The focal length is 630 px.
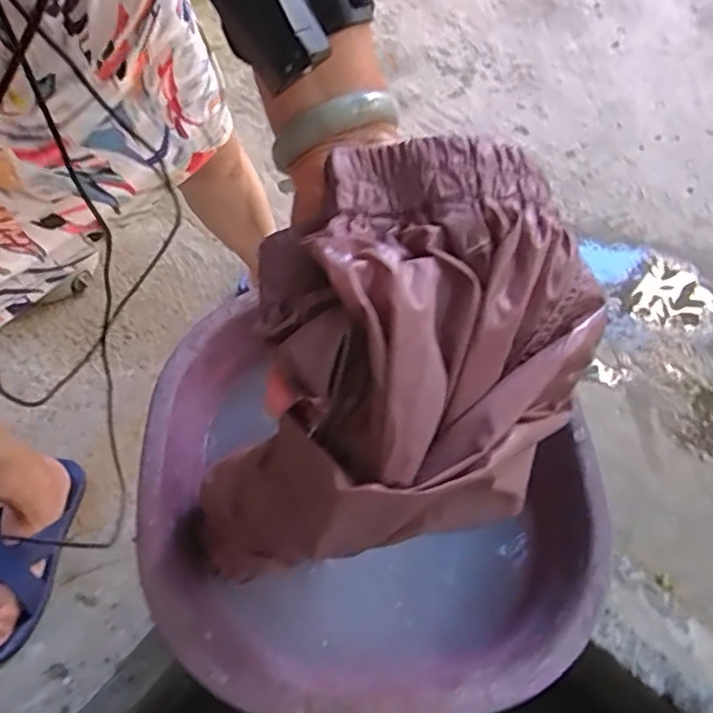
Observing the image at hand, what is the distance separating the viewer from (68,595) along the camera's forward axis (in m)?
0.81

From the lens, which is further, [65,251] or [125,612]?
[125,612]

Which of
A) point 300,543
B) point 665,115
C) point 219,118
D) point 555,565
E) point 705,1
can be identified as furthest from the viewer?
point 705,1

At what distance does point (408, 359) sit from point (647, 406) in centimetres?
105.2

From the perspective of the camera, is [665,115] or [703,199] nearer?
[703,199]

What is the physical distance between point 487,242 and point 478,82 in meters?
1.59

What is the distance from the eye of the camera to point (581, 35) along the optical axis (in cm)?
177.9

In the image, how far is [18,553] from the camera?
814mm

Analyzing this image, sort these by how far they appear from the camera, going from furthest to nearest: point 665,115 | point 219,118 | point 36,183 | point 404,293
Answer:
point 665,115 → point 219,118 → point 36,183 → point 404,293

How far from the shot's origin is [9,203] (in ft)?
1.73

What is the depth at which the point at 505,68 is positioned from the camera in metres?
1.67

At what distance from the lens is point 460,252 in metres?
0.27

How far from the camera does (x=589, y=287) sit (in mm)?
301

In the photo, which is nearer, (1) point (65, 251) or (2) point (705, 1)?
(1) point (65, 251)

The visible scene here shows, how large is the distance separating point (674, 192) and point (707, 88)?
46.7 cm

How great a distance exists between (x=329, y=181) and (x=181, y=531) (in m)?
0.22

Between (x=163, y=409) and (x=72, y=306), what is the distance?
90.3 cm

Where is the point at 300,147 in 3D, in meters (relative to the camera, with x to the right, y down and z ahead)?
(-0.029, -0.106, 0.319)

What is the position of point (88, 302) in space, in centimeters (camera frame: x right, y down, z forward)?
(-50.8, -10.3, 119.1)

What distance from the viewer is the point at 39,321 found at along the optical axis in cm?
115.5

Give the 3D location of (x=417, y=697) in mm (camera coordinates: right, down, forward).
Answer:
(31, 173, 318)

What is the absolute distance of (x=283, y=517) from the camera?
286 mm

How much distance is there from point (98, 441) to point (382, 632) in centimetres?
79.1
